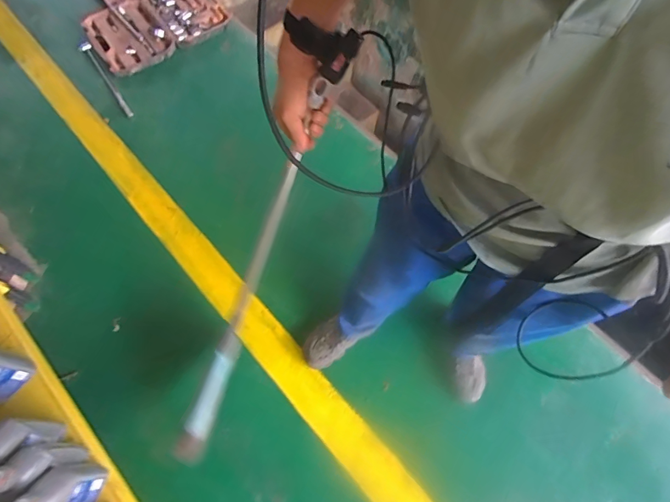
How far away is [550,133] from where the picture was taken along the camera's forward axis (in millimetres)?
267

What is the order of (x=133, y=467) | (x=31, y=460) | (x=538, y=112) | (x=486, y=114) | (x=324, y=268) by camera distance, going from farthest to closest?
(x=324, y=268) > (x=133, y=467) > (x=31, y=460) > (x=486, y=114) > (x=538, y=112)

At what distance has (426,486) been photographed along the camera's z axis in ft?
3.65

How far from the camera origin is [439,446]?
3.819 feet

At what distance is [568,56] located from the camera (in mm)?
218

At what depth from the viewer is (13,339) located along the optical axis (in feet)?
3.26

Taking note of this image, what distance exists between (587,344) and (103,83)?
2.02m

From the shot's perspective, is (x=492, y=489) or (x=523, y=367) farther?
(x=523, y=367)

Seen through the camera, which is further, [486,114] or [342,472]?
[342,472]

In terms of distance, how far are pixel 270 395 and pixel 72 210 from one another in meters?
0.99

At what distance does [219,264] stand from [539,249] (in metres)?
1.11

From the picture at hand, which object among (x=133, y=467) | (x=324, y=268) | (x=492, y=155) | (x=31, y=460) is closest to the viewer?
(x=492, y=155)

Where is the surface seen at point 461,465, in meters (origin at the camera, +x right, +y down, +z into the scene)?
(0.351, 0.599, 1.143)

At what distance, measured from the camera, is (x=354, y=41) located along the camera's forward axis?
1.738 ft

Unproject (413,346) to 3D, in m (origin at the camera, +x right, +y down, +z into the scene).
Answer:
(0.241, 0.295, 1.257)

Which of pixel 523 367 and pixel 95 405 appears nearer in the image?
pixel 95 405

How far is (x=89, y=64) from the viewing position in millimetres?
1659

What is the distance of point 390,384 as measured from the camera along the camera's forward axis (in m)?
1.22

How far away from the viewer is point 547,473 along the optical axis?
113.4 centimetres

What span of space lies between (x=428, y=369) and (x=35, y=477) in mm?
976

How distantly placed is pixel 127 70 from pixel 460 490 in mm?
1920

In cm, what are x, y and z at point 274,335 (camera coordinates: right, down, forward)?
(-18.9, 26.4, 125.6)

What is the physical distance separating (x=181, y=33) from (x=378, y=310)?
149.7cm
